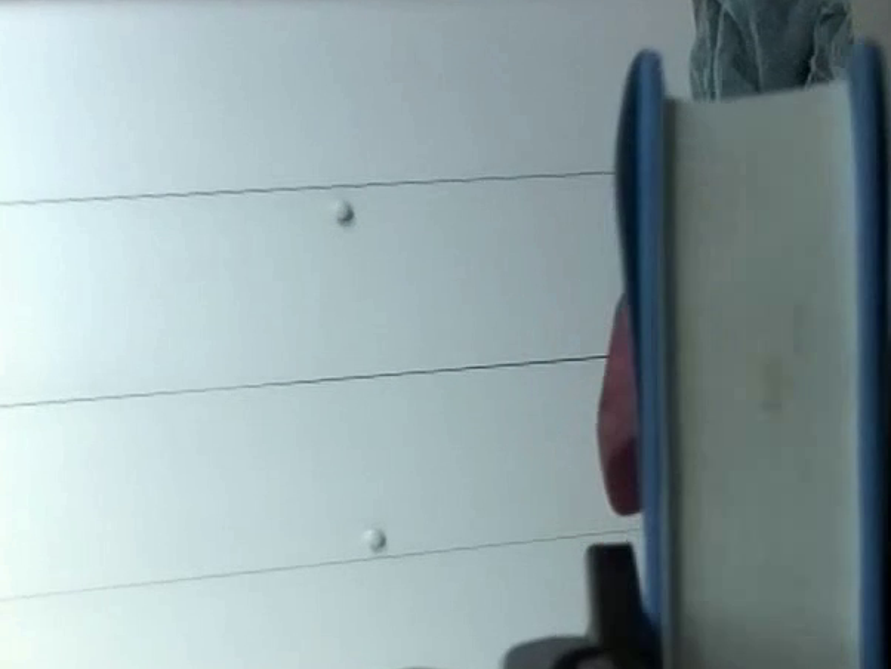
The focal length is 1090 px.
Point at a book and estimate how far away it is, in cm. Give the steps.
Position in the image: (751, 173)
Edges: (637, 459), (884, 448)
Apparent size = √((884 - 637)² + (459 - 448)²) = 247 px
True size ≈ 3.2 cm
Distance = focal length · true size / apparent size = 1090 · 3.2 / 247 = 14.1 cm
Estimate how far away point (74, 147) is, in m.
2.072
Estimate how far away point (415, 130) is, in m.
2.217
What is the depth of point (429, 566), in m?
2.314
